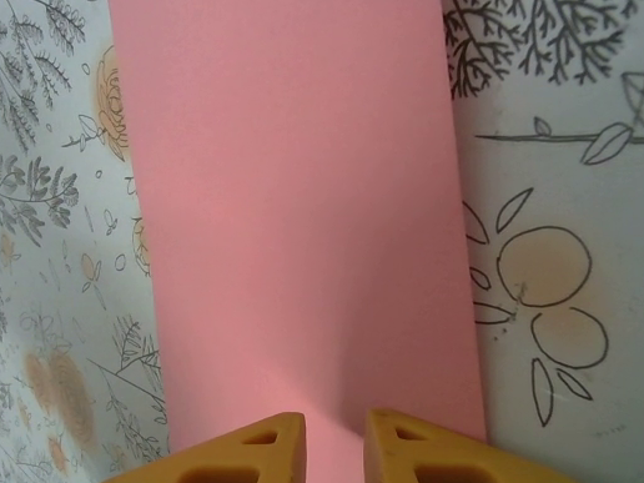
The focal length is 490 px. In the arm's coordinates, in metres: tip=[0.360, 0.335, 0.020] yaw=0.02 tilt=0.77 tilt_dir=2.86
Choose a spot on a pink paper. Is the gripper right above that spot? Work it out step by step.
Pink paper: pixel (287, 91)
Where the gripper would land: (351, 426)
Gap right in the picture ≈ -0.015 m
Gap up in the picture ≈ 0.063 m
Picture right, in the arm's axes = (cos(yaw), sin(yaw)) = (cos(0.02), sin(0.02)) = (1.000, 0.020)
Picture up, in the arm's axes = (-sin(yaw), cos(yaw)) = (-0.020, 1.000)
Move = gap right × picture right + gap up × picture up = -0.015 × (1.000, 0.020) + 0.063 × (-0.020, 1.000) = (-0.016, 0.063) m
Target = tip + move = (0.360, 0.335) + (-0.016, 0.063) = (0.344, 0.398) m
Distance to move = √((-0.016)² + 0.063²) = 0.065 m
Lined up (within 0.02 m)? 0.065 ≥ 0.02, so no
